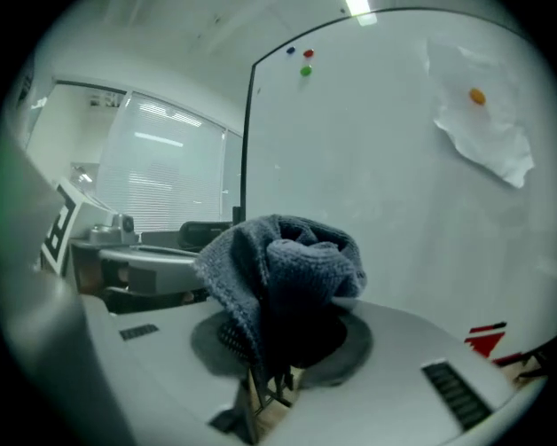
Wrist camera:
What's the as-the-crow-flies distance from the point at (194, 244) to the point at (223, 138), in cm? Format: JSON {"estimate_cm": 158}
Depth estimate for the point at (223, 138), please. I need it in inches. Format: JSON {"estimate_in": 62}
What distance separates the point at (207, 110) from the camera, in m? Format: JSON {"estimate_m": 1.31}
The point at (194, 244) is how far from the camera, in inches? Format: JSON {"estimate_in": 26}
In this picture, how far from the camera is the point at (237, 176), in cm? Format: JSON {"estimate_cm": 182}
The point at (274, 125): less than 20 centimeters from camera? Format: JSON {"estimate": false}
